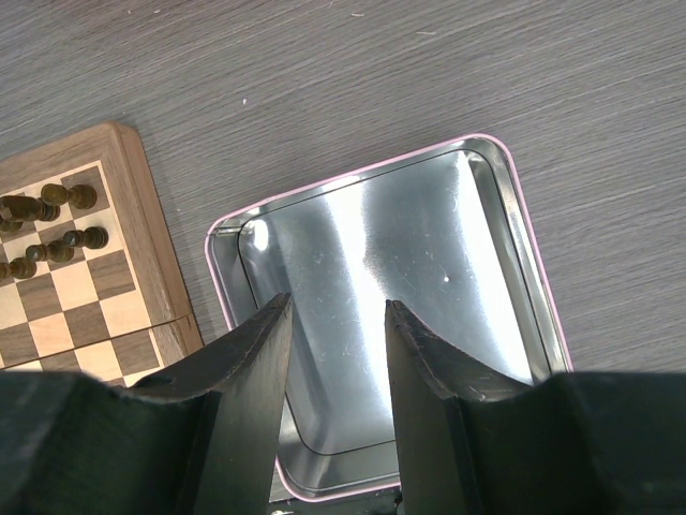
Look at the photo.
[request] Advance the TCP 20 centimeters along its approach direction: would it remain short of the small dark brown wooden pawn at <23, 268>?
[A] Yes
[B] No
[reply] [B] No
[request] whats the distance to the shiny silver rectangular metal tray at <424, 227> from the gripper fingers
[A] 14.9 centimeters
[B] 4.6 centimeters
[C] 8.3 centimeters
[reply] [A] 14.9 centimeters
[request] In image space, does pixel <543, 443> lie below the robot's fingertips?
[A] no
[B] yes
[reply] [B] yes
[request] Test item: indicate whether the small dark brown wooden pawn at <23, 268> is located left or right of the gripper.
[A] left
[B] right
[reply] [A] left
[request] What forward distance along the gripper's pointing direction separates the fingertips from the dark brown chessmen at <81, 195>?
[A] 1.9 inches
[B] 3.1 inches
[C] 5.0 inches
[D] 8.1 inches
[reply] [C] 5.0 inches
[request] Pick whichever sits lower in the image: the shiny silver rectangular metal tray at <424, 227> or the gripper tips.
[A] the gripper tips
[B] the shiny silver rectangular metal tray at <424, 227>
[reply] [A] the gripper tips
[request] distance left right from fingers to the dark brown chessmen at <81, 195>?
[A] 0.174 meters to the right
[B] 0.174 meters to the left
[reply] [B] 0.174 meters to the left
